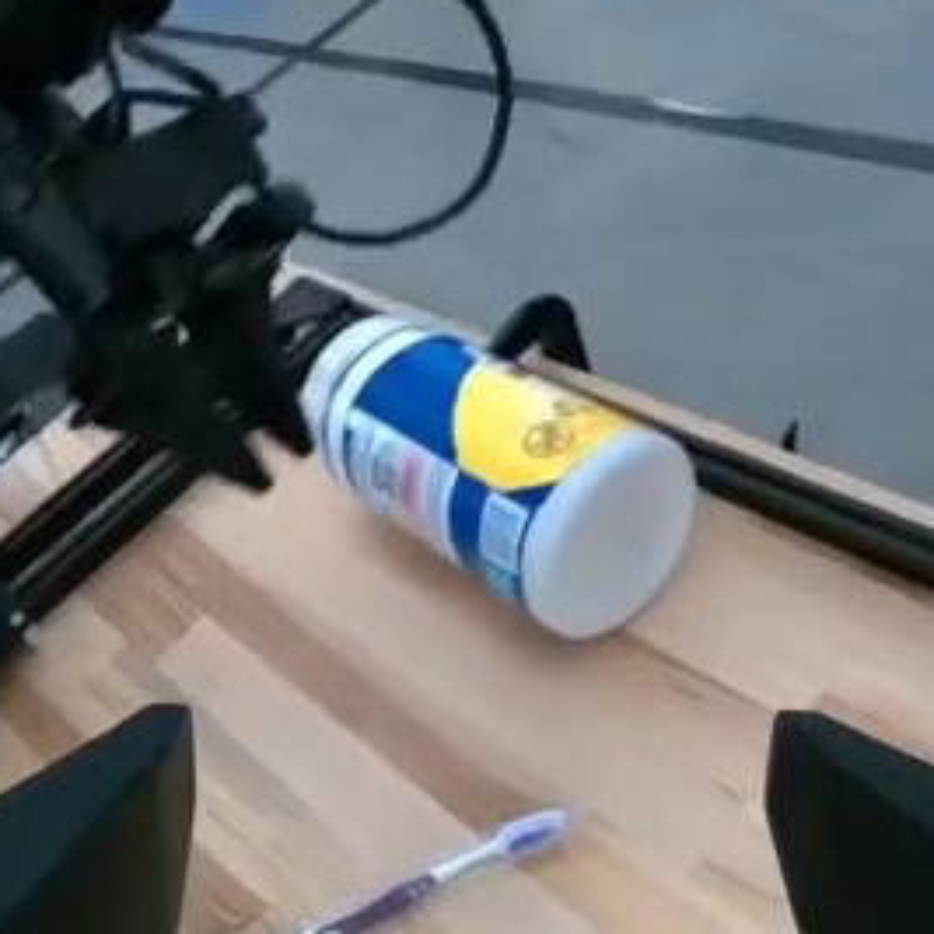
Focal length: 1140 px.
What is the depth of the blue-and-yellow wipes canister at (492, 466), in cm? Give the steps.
Physical size ≈ 10.2 cm
Edges: (447, 558), (538, 376)
Size in pixels = sqrt((538 - 447)^2 + (558 - 376)^2) = 203 px
Depth = focal length * physical size / size in pixels = 1140 * 10.2 / 203 = 57.3 cm
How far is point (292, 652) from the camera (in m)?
0.66
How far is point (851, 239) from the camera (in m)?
2.04
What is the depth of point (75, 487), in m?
0.81
